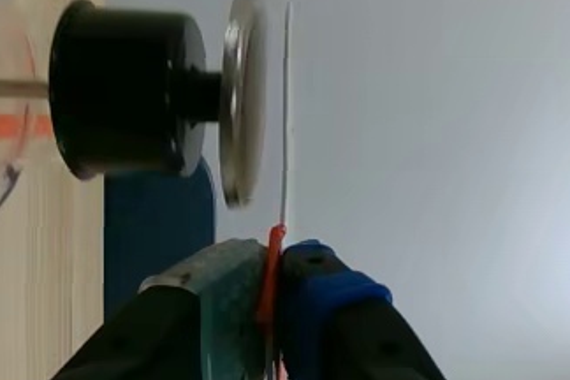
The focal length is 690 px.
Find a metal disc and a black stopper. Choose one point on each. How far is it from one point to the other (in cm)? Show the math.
Metal disc: pixel (233, 166), depth ~ 14.1 cm
Black stopper: pixel (131, 88), depth ~ 13.5 cm
Difference across the image ~ 2.4 cm
Depth difference = 14.1 - 13.5 = 0.6 cm
Distance = sqrt(difference across the image**2 + depth difference**2) = sqrt(2.4**2 + 0.6**2) = 2.5 cm
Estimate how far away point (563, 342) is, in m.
2.257
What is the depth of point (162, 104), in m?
0.137
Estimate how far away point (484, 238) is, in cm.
172.1
